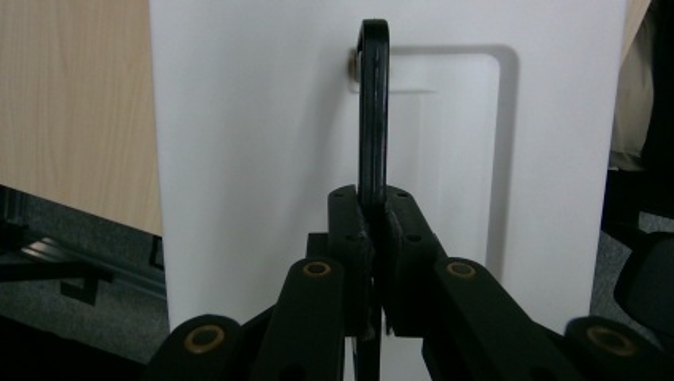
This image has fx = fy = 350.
| measured depth of the spot at 126,46 | 32.6 cm |
| the spot at 127,116 depth value | 34.0 cm |
| the spot at 37,267 camera depth | 112.2 cm |
| the spot at 595,288 camera distance | 91.7 cm |
| the spot at 150,227 z distance from camera | 36.3 cm |
| Distance (the spot at 595,288, the spot at 127,116) | 112.6 cm |
| 3D dist the spot at 37,267 to the spot at 78,308 | 29.2 cm |
